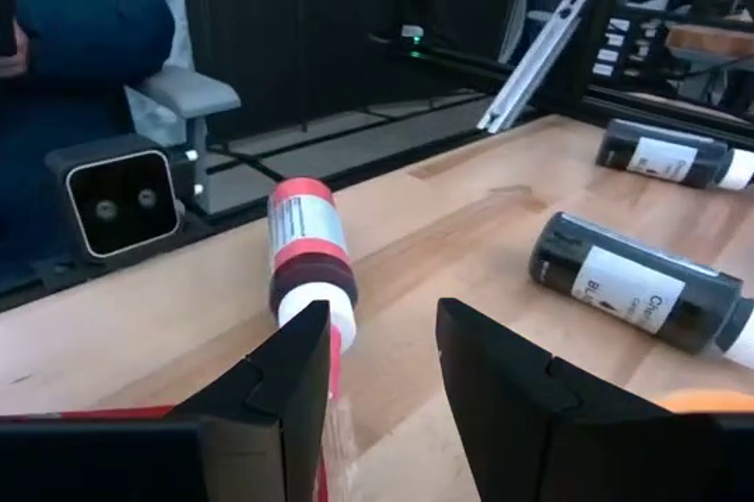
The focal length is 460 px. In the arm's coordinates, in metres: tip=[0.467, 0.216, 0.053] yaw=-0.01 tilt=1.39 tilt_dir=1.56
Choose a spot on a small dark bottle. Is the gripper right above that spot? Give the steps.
Small dark bottle: at (667, 294)
Spot straight below the gripper: (377, 468)
Offset right in the image ≈ 0.116 m
Offset up in the image ≈ 0.060 m
Image right, in the arm's axes = (cos(yaw), sin(yaw)) = (cos(-0.01), sin(-0.01)) = (1.000, -0.010)
Image up, in the arm's axes = (-sin(yaw), cos(yaw)) = (0.010, 1.000)
Move = offset right · image right + offset up · image up = 0.116 · (1.000, -0.010) + 0.060 · (0.010, 1.000) = (0.117, 0.059) m
Target = tip + move = (0.467, 0.216) + (0.117, 0.059) = (0.584, 0.275) m
Distance to move = √(0.117² + 0.059²) = 0.131 m
Lined up (within 0.02 m)? 0.131 ≥ 0.02, so no
